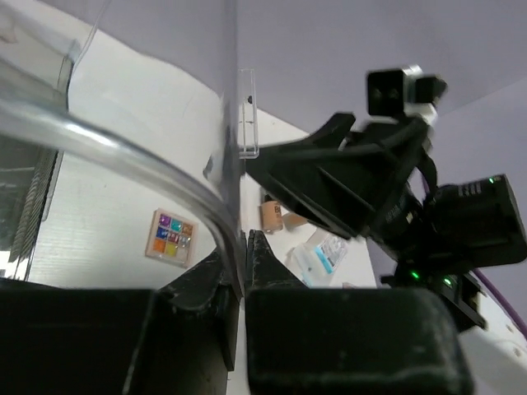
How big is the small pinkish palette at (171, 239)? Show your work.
Real size ≈ 7.3 cm
Opposite edges: (166, 262), (177, 215)
Size in pixels = √((177 − 166)² + (262 − 215)²) = 48 px
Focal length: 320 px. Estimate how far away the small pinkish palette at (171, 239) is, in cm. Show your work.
Depth = focal length × real size / size in pixels = 320 × 7.3 / 48 = 48.7 cm
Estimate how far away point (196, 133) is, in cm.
57.3
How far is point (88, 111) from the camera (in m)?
0.446
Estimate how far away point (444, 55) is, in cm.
65.7
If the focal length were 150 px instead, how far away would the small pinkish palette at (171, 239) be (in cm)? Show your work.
Depth = focal length × real size / size in pixels = 150 × 7.3 / 48 = 22.8 cm
